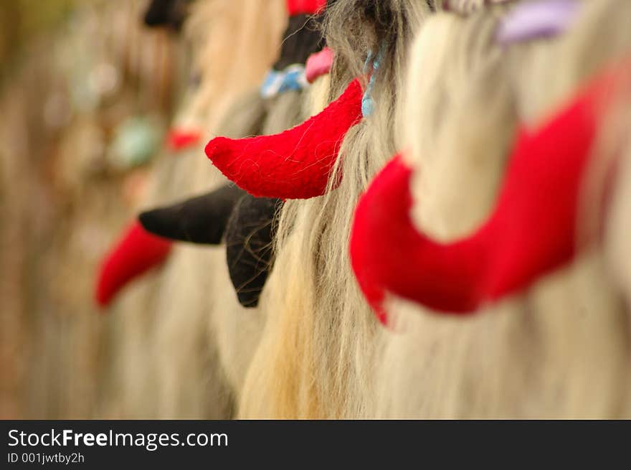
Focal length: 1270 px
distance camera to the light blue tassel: 775 mm
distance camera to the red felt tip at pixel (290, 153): 741 mm
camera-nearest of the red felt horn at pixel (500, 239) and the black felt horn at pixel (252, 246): The red felt horn
